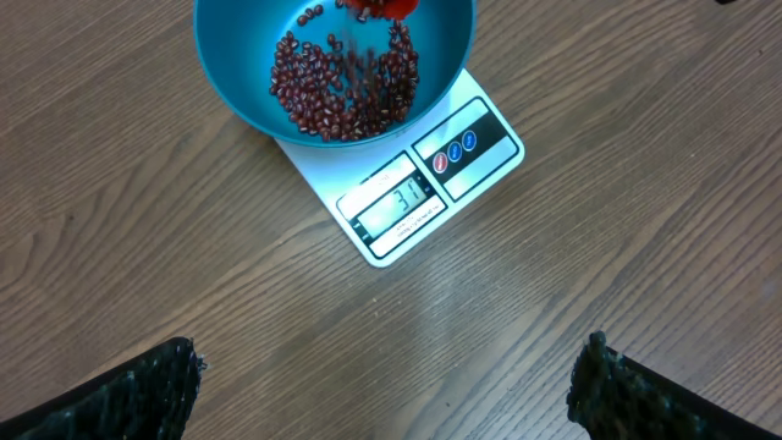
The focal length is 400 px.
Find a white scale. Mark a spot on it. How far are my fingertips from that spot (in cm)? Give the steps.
Where the fingertips would meet: pixel (388, 361), depth ≈ 9.5 cm
White scale: pixel (395, 183), depth ≈ 30.3 cm
Ahead = object depth − fingertip depth = 30.3 − 9.5 = 20.8 cm
Right of the fingertips ≈ 0.3 cm
Down from the fingertips ≈ -6.2 cm
Straight-line distance = √(ahead² + right² + down²) = √(20.8² + 0.3² + (-6.2)²) = 21.7 cm
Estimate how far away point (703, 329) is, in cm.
30.8
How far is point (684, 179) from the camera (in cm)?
32.3
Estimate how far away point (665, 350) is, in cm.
30.6
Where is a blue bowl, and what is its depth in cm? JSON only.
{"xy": [240, 26], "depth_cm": 26.9}
